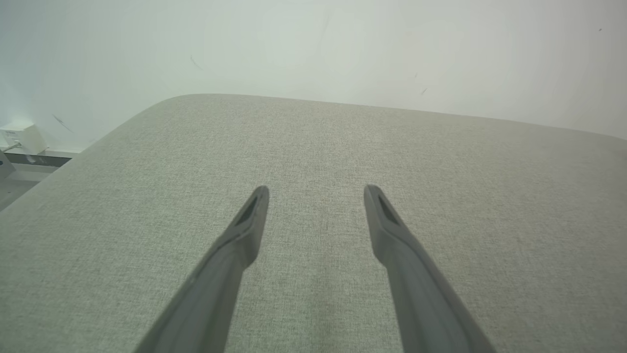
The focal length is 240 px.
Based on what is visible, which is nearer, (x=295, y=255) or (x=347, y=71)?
(x=295, y=255)

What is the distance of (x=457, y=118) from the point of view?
433mm

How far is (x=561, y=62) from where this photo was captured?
0.557 m

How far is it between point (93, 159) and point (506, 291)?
0.444 metres

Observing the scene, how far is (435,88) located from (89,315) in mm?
735

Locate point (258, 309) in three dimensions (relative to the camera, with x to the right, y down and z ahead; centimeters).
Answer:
(-3.9, 8.4, 16.1)

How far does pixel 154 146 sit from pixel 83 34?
1.765 feet

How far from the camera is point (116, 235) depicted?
0.632ft

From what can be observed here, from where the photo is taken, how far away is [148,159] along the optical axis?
0.269 metres

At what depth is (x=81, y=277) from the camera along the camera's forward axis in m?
0.167

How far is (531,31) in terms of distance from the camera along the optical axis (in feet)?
1.718

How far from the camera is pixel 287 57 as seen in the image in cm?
57.7

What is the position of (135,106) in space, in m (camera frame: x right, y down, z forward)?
(-0.496, -0.221, 0.642)

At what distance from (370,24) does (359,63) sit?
0.085 m

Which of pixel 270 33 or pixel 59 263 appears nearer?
pixel 59 263

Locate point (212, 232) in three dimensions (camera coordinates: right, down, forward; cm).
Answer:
(-8.6, 3.9, 19.8)

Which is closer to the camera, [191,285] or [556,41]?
[191,285]

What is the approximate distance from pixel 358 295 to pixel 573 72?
83.0 cm

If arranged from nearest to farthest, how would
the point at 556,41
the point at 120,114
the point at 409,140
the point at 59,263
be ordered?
the point at 59,263
the point at 409,140
the point at 556,41
the point at 120,114

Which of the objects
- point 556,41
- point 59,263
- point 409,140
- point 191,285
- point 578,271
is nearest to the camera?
point 191,285

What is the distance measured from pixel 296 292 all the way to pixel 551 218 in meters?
0.265

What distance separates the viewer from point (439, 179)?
0.865ft

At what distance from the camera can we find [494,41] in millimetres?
541
